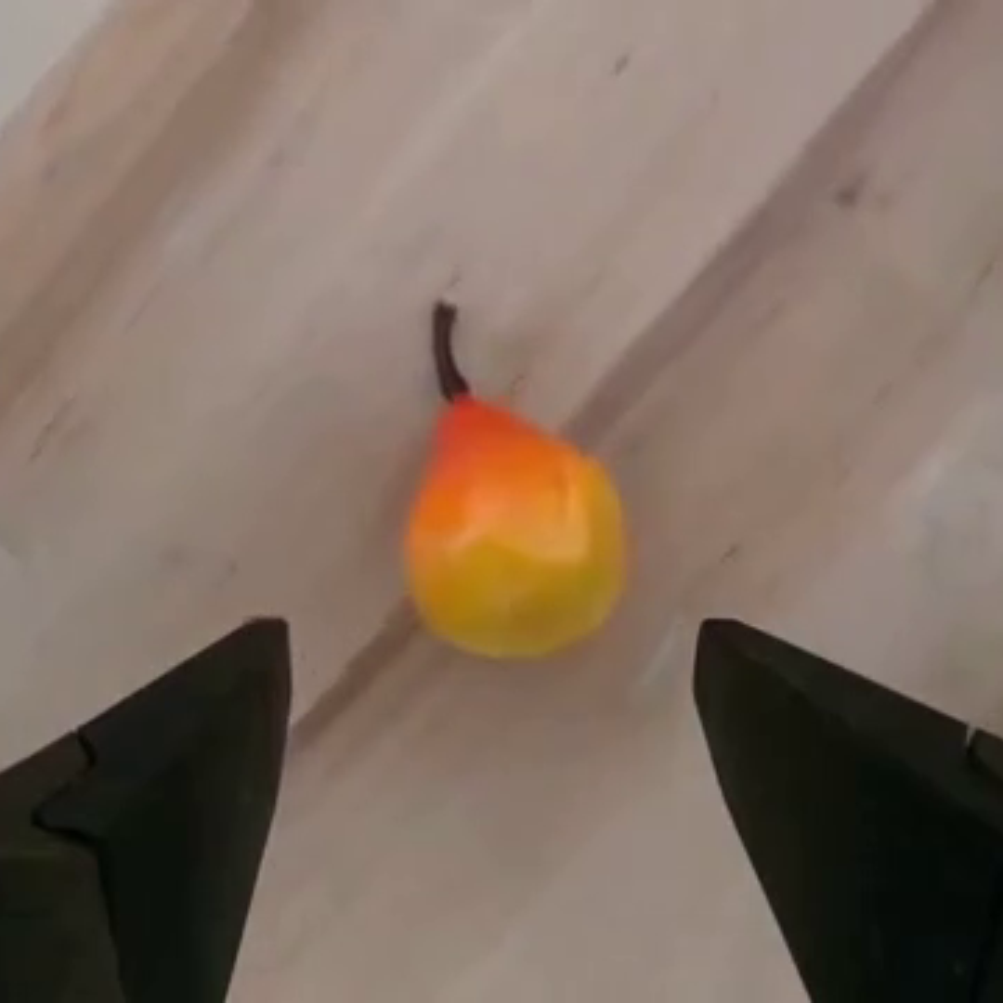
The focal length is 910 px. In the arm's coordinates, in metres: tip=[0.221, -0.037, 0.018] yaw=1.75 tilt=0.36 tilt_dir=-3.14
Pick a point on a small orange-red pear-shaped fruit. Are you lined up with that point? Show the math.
Small orange-red pear-shaped fruit: at (511, 539)
Where the gripper would land: (491, 657)
Gap right in the image ≈ 0.002 m
Gap up in the image ≈ 0.016 m
Image right, in the arm's axes = (cos(yaw), sin(yaw)) = (cos(1.75), sin(1.75)) = (-0.178, 0.984)
Image up, in the arm's axes = (-sin(yaw), cos(yaw)) = (-0.984, -0.178)
Move = gap right * image right + gap up * image up = 0.002 * (-0.178, 0.984) + 0.016 * (-0.984, -0.178) = (-0.016, -0.001) m
Goal = tip + move = (0.221, -0.037) + (-0.016, -0.001) = (0.205, -0.038) m
Length of the move = sqrt((-0.016)^2 + (-0.001)^2) = 0.016 m
Lined up (within 0.02 m)? 0.016 < 0.02, so yes
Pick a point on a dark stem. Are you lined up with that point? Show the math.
Dark stem: at (455, 388)
Where the gripper would land: (491, 657)
Gap right in the image ≈ -0.002 m
Gap up in the image ≈ 0.038 m
Image right, in the arm's axes = (cos(yaw), sin(yaw)) = (cos(1.75), sin(1.75)) = (-0.178, 0.984)
Image up, in the arm's axes = (-sin(yaw), cos(yaw)) = (-0.984, -0.178)
Move = gap right * image right + gap up * image up = -0.002 * (-0.178, 0.984) + 0.038 * (-0.984, -0.178) = (-0.037, -0.009) m
Goal = tip + move = (0.221, -0.037) + (-0.037, -0.009) = (0.184, -0.046) m
Length of the move = sqrt((-0.037)^2 + (-0.009)^2) = 0.038 m
Lined up (within 0.02 m)? 0.038 >= 0.02, so no
